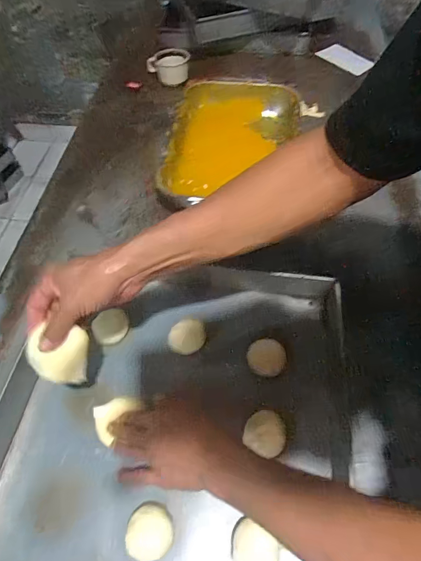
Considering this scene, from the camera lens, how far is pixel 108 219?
2.286 feet

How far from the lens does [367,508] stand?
296 mm

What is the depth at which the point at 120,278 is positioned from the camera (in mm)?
357

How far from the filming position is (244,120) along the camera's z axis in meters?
0.845

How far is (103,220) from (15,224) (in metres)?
1.273

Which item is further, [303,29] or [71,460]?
[303,29]

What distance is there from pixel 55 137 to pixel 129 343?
73.28 inches

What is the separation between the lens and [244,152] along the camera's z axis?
860mm

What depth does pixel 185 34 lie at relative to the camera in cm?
95.3

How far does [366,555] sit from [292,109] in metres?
0.838

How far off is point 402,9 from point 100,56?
1.316 m

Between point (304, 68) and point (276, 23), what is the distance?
15.5 centimetres

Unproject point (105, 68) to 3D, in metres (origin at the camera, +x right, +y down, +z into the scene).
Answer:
(-0.537, -1.086, 1.753)

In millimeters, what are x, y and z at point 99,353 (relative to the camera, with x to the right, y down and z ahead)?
(-171, 113, 538)

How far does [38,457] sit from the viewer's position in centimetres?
47.8

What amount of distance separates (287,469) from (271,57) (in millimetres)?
1081

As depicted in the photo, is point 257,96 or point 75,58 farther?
point 75,58

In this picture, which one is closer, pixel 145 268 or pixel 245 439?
pixel 145 268

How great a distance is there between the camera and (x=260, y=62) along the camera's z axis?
1.037 metres

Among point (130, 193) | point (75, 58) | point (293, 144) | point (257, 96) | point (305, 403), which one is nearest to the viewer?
point (293, 144)

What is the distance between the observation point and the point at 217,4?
95.2 centimetres

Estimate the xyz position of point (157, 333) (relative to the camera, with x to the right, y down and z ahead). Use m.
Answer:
(-0.086, 0.085, 0.563)

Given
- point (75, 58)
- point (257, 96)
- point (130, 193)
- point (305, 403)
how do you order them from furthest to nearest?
point (75, 58) > point (257, 96) > point (130, 193) > point (305, 403)
